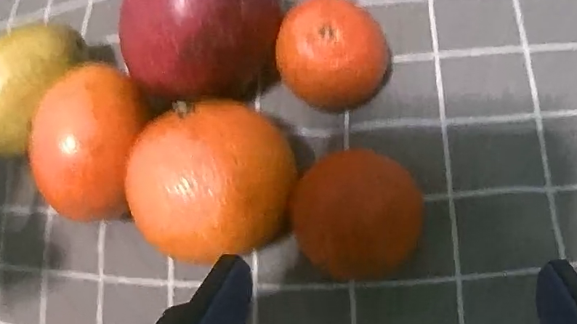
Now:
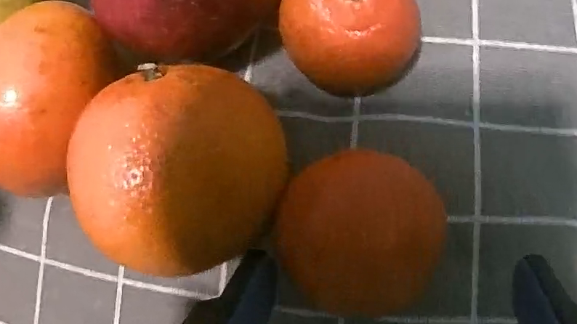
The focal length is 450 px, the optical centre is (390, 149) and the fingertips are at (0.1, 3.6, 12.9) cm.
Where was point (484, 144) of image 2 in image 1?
[451, 136]
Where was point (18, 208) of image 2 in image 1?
[76, 236]
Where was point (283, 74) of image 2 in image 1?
[284, 101]
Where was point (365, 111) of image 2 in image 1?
[352, 122]
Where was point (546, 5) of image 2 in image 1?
[494, 14]
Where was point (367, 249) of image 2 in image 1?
[361, 230]
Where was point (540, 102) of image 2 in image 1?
[495, 96]
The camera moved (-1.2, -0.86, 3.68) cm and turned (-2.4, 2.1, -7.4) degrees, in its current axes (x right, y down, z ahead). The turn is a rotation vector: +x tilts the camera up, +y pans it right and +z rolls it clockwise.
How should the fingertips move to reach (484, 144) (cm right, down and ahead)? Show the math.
Match in image 1: (451, 136)
Lens distortion: small
With the camera's turn undone = (451, 136) rotated by (2.4, -2.1, 7.4) degrees = (437, 124)
Disparity in x = 437 − 484 = -47 px
Pixels from centre = 437 − 390 = 47 px
Depth = (focal length × move right − pixels from centre × move ahead) / disparity = (450 × (-1.2) − 47 × 3.68) / (-47) = (-540 − 172.96) / (-47) = -712.96 / (-47) = 15.2 cm
Right of the camera = (x − centre x) × depth / focal length = (484 − 390) × 15.2 / 450 = 3.2 cm
Down from the camera = (y − centre y) × depth / focal length = (144 − 149) × 15.2 / 450 = -0.2 cm
From the fingertips = (right, down, depth) − fingertips = (3.2, -0.2, 15.2) − (0.1, 3.6, 12.9) = (3.1, -3.8, 2.3) cm
Would closing now pinch that exact spot? no
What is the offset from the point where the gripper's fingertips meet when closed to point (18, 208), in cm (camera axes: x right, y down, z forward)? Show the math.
Match in image 1: (76, 236)
Lens distortion: too large to triangulate
Depth by eye ≈ 13.8 cm
Right of the camera ≈ -15.5 cm
Down from the camera ≈ 2.5 cm
From the fingertips = (right, down, depth) − fingertips = (-15.5, 2.5, 13.8) − (0.1, 3.6, 12.9) = (-15.6, -1.1, 0.9) cm
Would closing now pinch that exact spot? no
